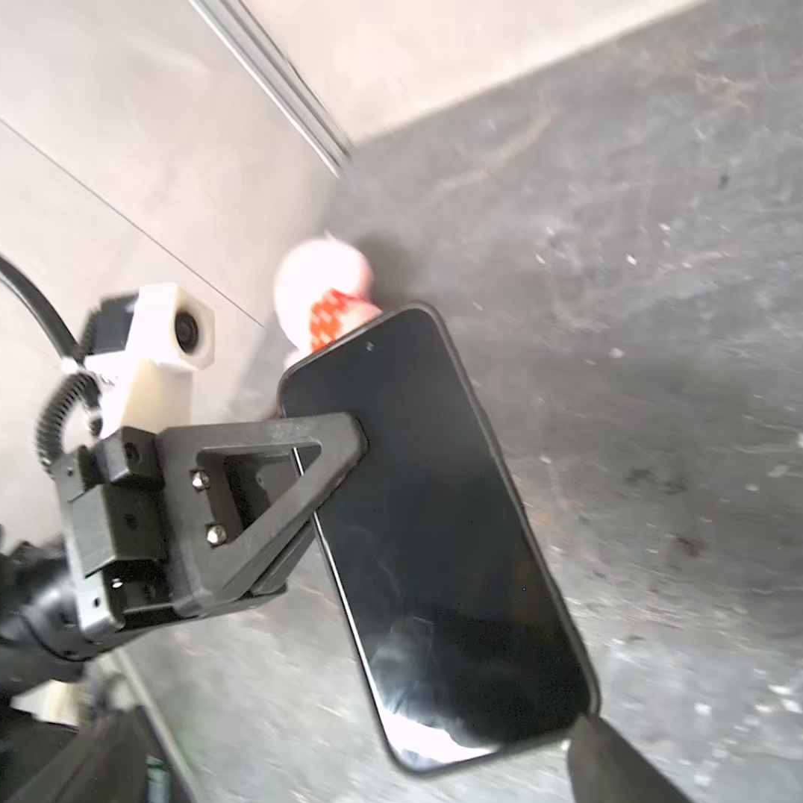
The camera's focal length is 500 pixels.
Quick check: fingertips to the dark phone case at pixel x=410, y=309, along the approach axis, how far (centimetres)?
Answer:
Still 13.3 cm.
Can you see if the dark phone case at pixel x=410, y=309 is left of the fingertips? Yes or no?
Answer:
No.
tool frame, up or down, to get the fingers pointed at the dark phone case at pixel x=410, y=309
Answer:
The gripper should go up.
